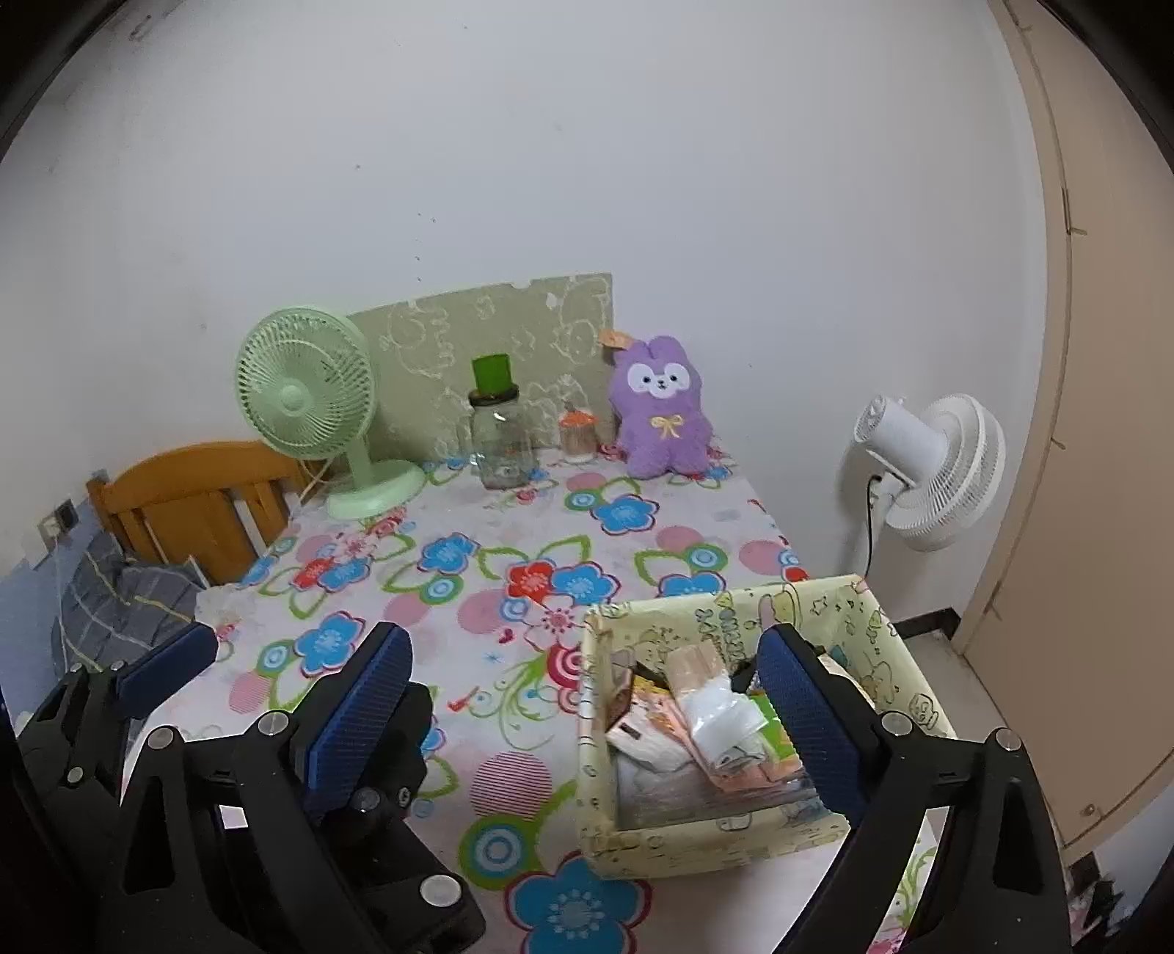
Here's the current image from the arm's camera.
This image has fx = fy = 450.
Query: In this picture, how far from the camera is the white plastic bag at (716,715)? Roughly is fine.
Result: The z-distance from the camera to the white plastic bag at (716,715) is 8 inches.
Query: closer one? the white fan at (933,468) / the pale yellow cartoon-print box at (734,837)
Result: For the white fan at (933,468) versus the pale yellow cartoon-print box at (734,837), closer to the camera is the pale yellow cartoon-print box.
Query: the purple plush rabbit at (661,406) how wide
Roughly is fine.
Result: The purple plush rabbit at (661,406) has a width of 5 inches.
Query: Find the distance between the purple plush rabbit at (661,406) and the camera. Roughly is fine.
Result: The z-distance from the camera to the purple plush rabbit at (661,406) is 24 inches.
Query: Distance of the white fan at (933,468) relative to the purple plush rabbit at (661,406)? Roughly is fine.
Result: In the real scene, the purple plush rabbit at (661,406) and the white fan at (933,468) are separated by 19 inches, point to point.
